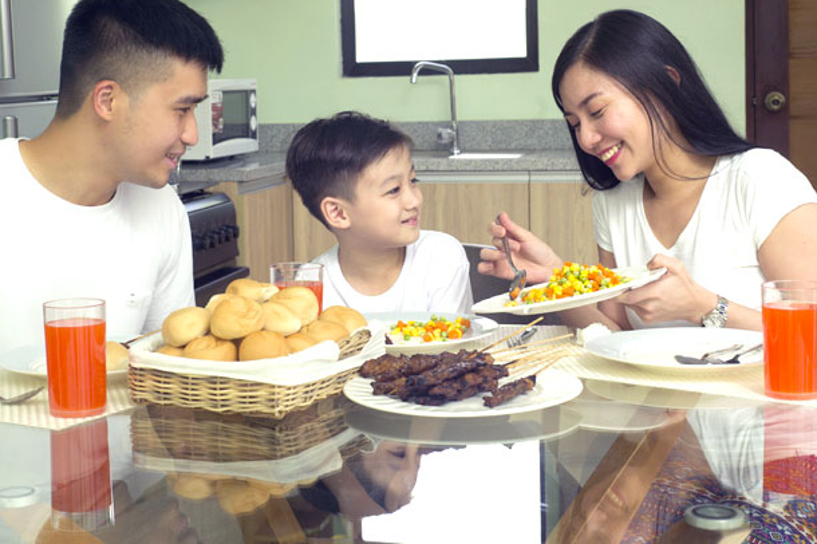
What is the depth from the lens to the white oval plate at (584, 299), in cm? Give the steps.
Edges: (472, 310), (664, 275)
Real size parallel to the image plane ≈ 26.9 cm
Apparent size = √((664 − 472)² + (310 − 275)²) = 195 px
Focal length ≈ 1090 px
Distance = focal length × real size / apparent size = 1090 × 26.9 / 195 = 150.4 cm
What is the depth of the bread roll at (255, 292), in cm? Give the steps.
Edges: (229, 283), (273, 295)
Real size parallel to the image plane ≈ 6.2 cm
Apparent size = √((273 − 229)² + (295 − 283)²) = 46 px
Distance = focal length × real size / apparent size = 1090 × 6.2 / 46 = 146.9 cm
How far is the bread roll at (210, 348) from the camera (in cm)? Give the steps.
Edges: (183, 348), (238, 353)
Real size parallel to the image plane ≈ 6.3 cm
Apparent size = √((238 − 183)² + (353 − 348)²) = 55 px
Distance = focal length × real size / apparent size = 1090 × 6.3 / 55 = 124.9 cm
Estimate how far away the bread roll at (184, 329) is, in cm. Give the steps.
Edges: (162, 338), (209, 312)
Real size parallel to the image plane ≈ 6.4 cm
Apparent size = √((209 − 162)² + (338 − 312)²) = 54 px
Distance = focal length × real size / apparent size = 1090 × 6.4 / 54 = 129.2 cm
